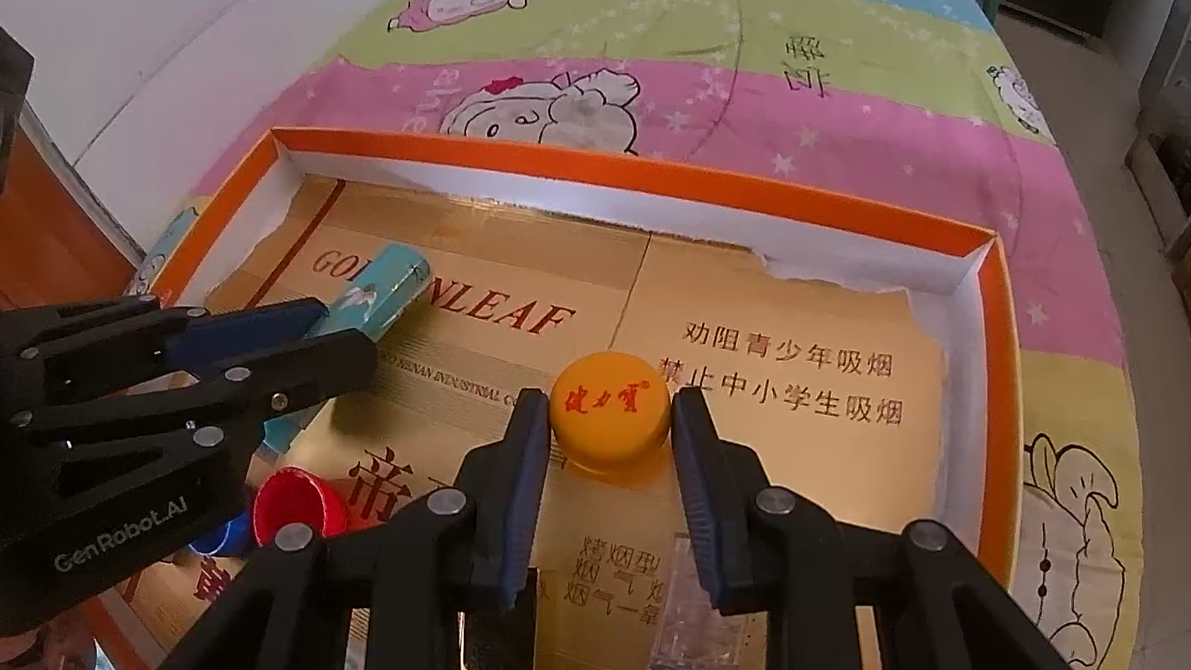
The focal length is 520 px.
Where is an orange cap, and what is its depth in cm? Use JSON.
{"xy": [607, 404], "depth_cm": 11.7}
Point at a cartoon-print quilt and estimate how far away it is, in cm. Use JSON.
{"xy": [797, 46], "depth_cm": 24.6}
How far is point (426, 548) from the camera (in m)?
0.066
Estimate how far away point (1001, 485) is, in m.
0.088
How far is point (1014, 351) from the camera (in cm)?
10.1
